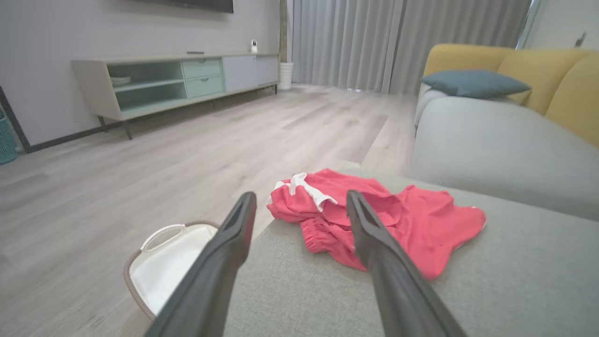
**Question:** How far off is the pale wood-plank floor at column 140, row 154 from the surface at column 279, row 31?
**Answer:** 277 centimeters

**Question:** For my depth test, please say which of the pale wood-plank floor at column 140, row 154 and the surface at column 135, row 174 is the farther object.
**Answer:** the pale wood-plank floor at column 140, row 154

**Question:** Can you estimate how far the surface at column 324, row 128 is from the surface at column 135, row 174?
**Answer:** 132 centimeters

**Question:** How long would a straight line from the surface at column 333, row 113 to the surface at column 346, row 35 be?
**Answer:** 184 centimeters

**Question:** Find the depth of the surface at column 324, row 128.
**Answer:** 186 centimeters

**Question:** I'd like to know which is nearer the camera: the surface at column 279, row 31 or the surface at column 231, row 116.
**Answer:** the surface at column 231, row 116

